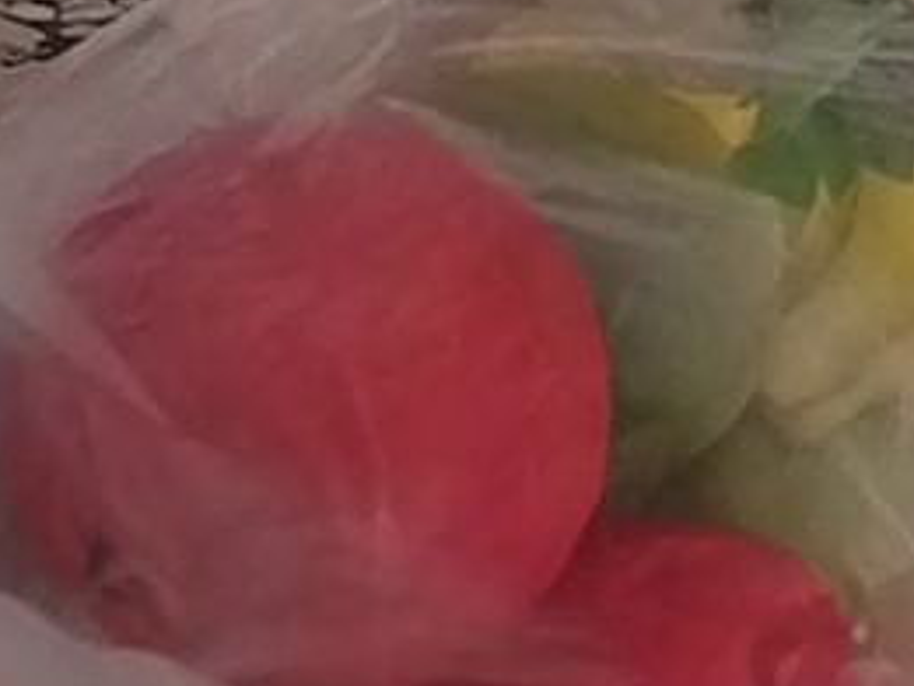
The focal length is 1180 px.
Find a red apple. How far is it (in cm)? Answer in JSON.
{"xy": [362, 341], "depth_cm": 13.7}
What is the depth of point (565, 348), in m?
0.152
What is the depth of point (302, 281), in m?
0.137
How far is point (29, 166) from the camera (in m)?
0.173
